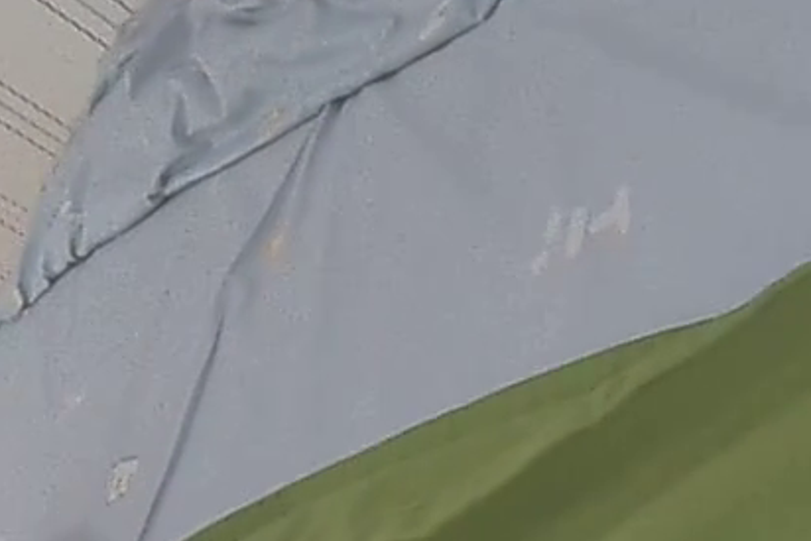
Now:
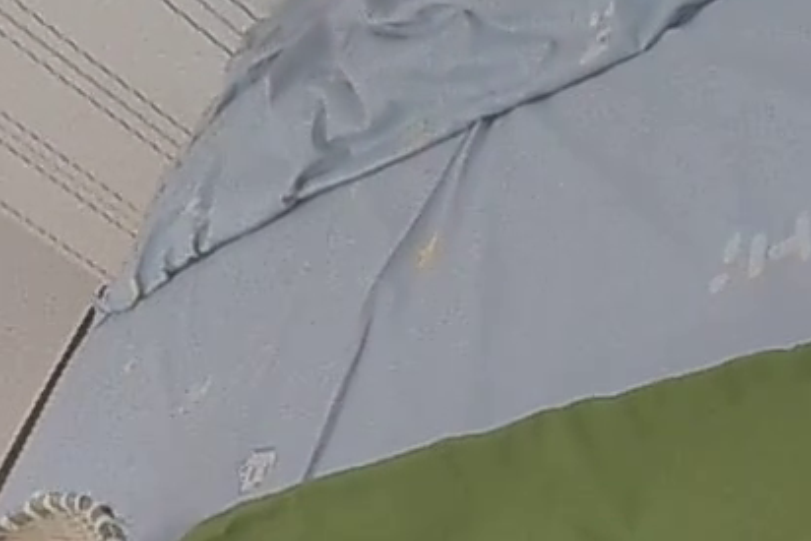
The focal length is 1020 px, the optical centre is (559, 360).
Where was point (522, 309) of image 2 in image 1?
[360, 301]
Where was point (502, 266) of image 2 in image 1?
[344, 256]
